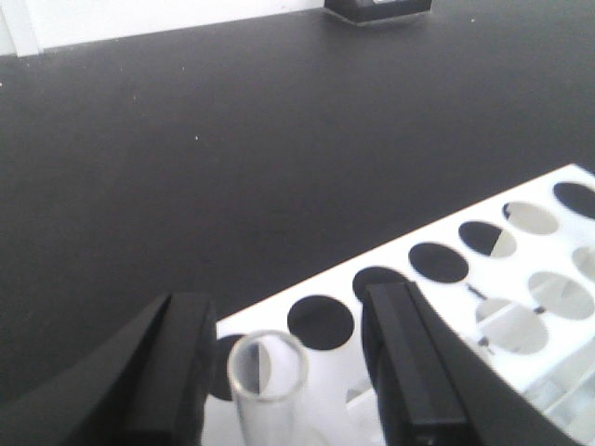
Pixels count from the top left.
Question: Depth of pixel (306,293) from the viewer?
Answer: Approx. 171 mm

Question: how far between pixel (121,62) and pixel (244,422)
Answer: Approx. 548 mm

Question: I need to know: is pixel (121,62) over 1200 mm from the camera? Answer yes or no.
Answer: No

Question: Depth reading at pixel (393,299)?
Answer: Approx. 102 mm

